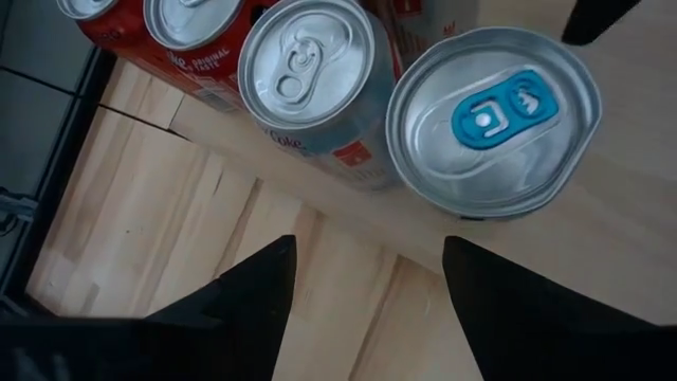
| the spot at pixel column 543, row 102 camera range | 8.9 cm. |
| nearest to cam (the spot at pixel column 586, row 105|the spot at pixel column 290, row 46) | The spot at pixel column 586, row 105. |
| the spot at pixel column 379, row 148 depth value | 15.1 cm. |
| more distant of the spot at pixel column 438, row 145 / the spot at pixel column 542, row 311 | The spot at pixel column 438, row 145. |
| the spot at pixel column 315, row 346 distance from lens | 27.7 cm. |
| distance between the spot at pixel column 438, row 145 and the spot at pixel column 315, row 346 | 23.1 cm. |
